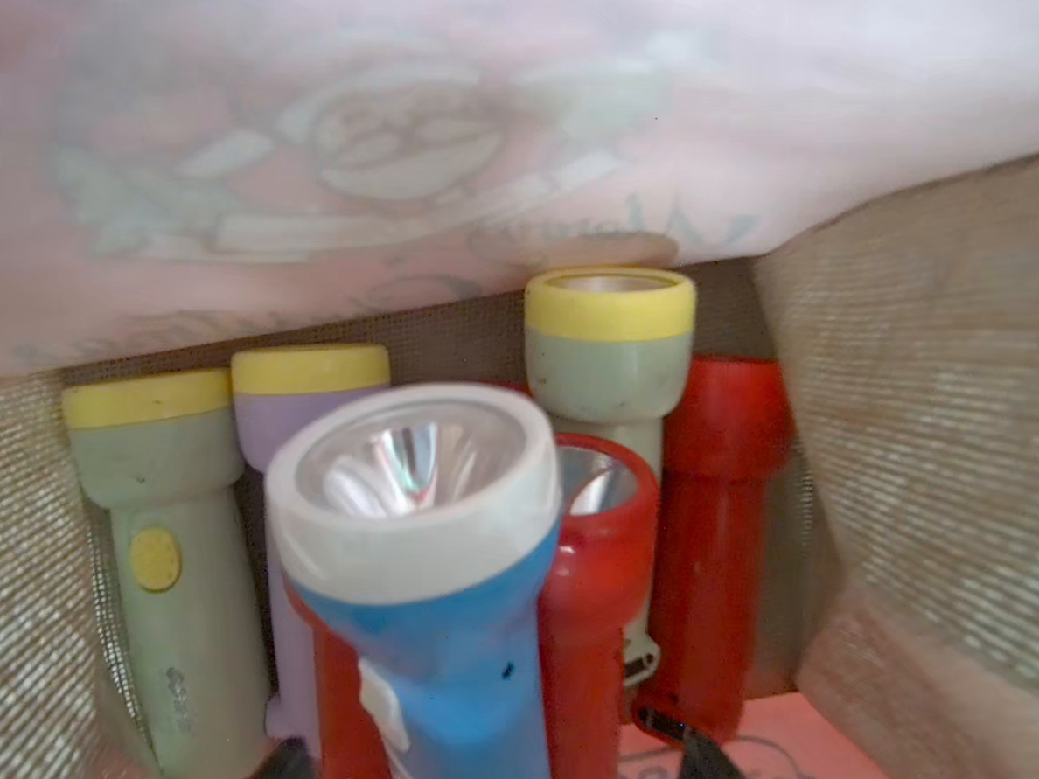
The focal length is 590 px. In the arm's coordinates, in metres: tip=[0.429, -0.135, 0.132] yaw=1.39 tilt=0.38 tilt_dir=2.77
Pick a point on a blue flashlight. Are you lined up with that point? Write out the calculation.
Blue flashlight: pixel (448, 661)
Where the gripper would land: (490, 710)
Error right in the picture ≈ -0.007 m
Error up in the picture ≈ 0.013 m
Picture right, in the arm's axes = (cos(yaw), sin(yaw)) = (cos(1.39), sin(1.39)) = (0.180, 0.984)
Picture up, in the arm's axes = (-sin(yaw), cos(yaw)) = (-0.984, 0.180)
Move = error right * picture right + error up * picture up = -0.007 * (0.180, 0.984) + 0.013 * (-0.984, 0.180) = (-0.014, -0.005) m
Goal = tip + move = (0.429, -0.135) + (-0.014, -0.005) = (0.415, -0.140) m
Distance to move = sqrt((-0.014)^2 + (-0.005)^2) = 0.015 m
Lined up (within 0.02 m)? 0.015 < 0.02, so yes
